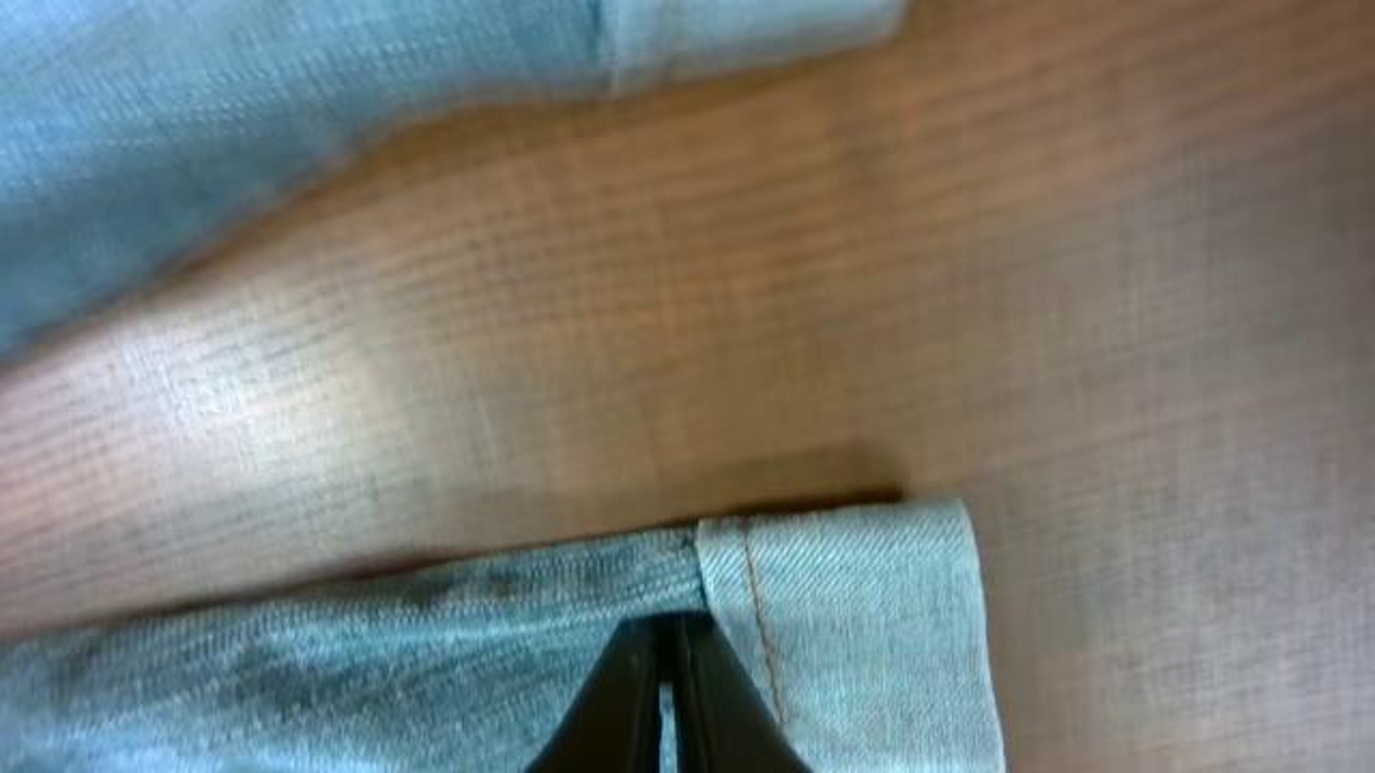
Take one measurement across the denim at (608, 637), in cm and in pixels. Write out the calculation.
Actual span: about 14.1 cm
Endpoints: (50, 637), (985, 637)
Span in the image = 985 - 50 = 935 px
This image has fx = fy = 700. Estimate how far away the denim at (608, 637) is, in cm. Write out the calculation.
Distance = focal length * actual span / span in the image = 700 * 14.1 / 935 = 10.6 cm
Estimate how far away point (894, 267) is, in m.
0.093
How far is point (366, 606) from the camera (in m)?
0.102
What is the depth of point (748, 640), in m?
0.097
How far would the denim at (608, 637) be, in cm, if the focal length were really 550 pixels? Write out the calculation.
Distance = focal length * actual span / span in the image = 550 * 14.1 / 935 = 8.3 cm
